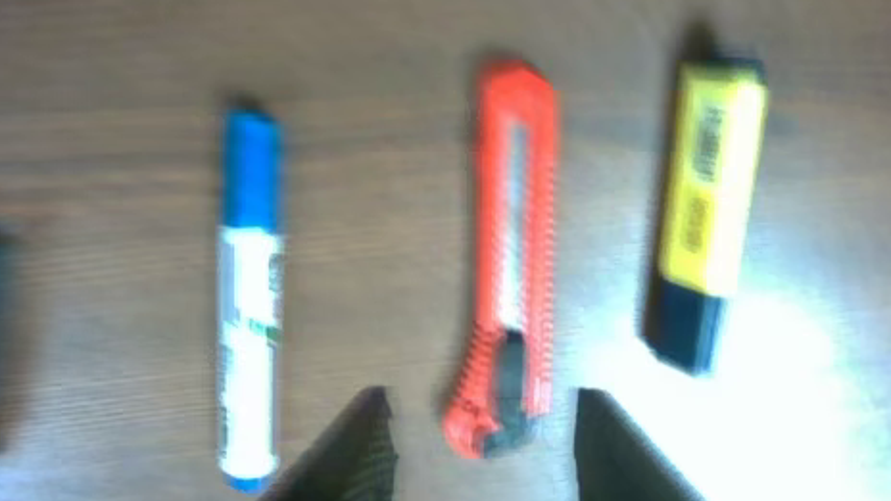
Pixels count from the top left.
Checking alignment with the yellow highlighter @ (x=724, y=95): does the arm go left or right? right
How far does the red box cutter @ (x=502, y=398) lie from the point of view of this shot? 23 cm
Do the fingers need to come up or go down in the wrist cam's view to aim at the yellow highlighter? up
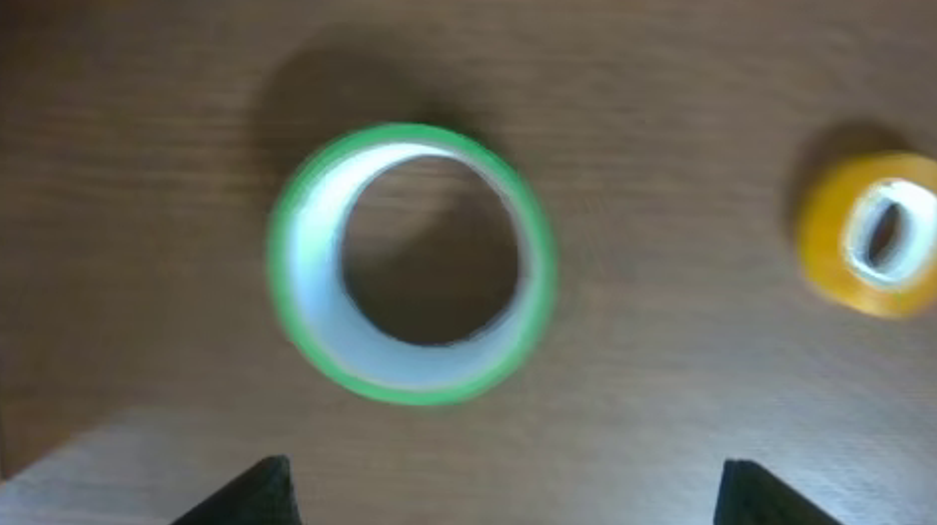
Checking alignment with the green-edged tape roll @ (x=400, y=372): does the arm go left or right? left
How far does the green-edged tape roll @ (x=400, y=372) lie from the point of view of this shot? 22 cm
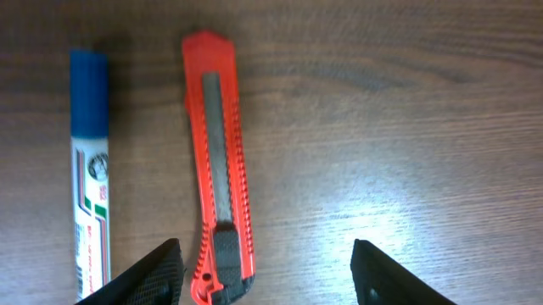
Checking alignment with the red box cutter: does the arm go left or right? left
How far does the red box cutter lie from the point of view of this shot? 15 cm
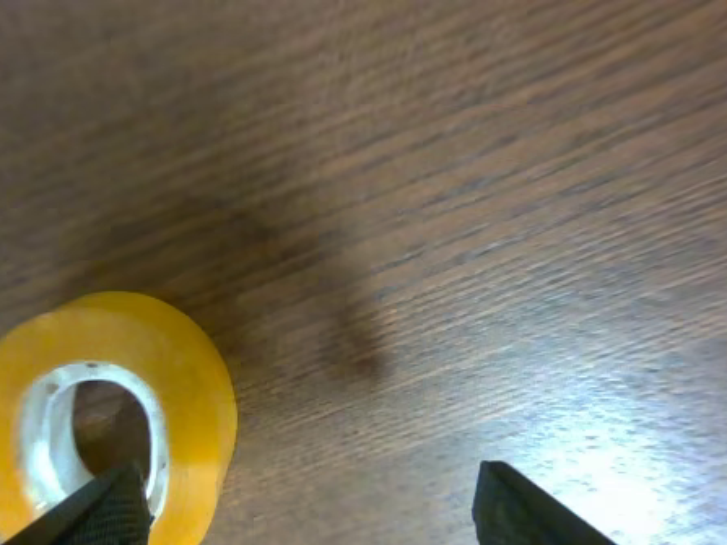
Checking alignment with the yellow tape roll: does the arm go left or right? left
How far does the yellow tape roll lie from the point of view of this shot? 10 cm
